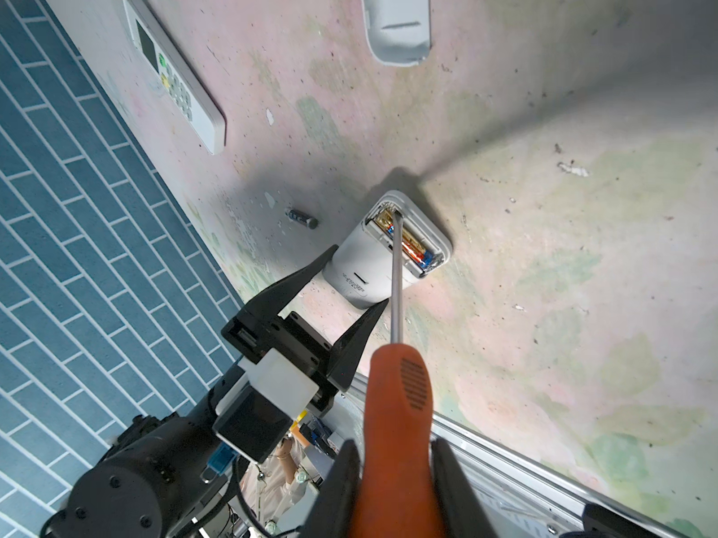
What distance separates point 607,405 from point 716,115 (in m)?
0.140

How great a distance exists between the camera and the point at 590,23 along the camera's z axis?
93mm

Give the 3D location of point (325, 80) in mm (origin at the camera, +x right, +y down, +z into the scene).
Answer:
(-19, -108, 195)

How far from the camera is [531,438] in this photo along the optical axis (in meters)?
0.219

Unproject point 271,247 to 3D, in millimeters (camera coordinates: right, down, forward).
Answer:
(-115, -26, 430)

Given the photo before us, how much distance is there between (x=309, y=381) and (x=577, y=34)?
186mm

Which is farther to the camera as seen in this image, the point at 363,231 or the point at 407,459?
the point at 363,231

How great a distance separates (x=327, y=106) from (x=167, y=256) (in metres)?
0.713

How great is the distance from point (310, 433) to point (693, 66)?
980 millimetres

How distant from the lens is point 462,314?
207 mm

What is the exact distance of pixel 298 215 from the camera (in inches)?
11.86

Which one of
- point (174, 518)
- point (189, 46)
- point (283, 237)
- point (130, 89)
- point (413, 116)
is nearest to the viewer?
point (413, 116)

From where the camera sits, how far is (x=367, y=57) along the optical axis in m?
0.163

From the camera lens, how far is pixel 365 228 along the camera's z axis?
7.85 inches

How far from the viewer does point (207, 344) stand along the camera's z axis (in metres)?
0.817

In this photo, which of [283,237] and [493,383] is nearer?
[493,383]

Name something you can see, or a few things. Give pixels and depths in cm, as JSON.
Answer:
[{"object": "screwdriver", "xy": [396, 396], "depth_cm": 8.1}, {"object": "loose battery", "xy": [302, 218], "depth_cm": 29.8}]

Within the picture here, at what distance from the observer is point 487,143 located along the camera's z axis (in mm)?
136
